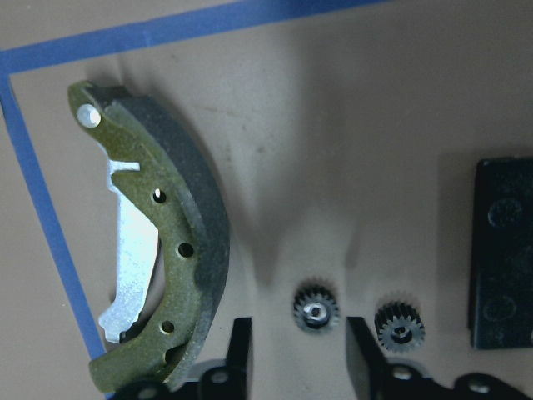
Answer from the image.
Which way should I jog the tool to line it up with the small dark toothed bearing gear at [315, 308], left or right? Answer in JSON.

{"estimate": "right"}

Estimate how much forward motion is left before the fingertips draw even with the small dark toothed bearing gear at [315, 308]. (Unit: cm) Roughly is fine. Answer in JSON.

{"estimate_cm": 3}

